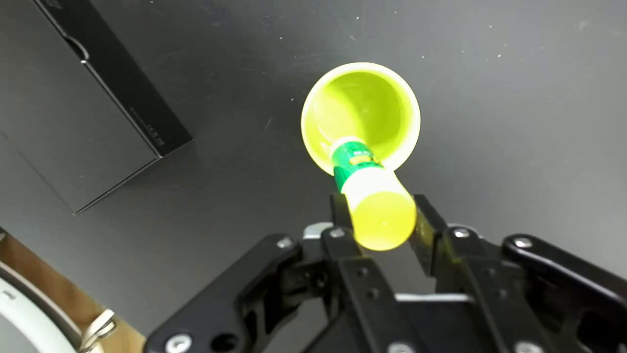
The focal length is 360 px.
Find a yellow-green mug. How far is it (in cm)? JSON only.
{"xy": [360, 119], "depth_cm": 33.8}
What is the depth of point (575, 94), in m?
0.345
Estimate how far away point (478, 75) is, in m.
0.342
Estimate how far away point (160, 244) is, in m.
0.411
